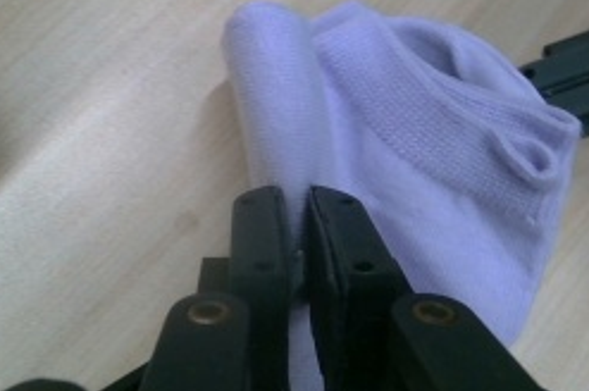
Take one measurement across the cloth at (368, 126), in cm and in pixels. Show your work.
True size: about 7.9 cm
Edge pixels: (226, 54), (557, 223)
Size in the image = sqrt((557 - 226)^2 + (223 - 54)^2) = 372 px
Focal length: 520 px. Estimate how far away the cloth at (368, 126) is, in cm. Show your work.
Depth = focal length * true size / size in the image = 520 * 7.9 / 372 = 11.0 cm
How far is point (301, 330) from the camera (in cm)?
9.9
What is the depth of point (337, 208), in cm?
9.3
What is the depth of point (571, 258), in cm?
16.6
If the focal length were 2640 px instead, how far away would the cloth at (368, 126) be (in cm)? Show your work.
Depth = focal length * true size / size in the image = 2640 * 7.9 / 372 = 56.1 cm
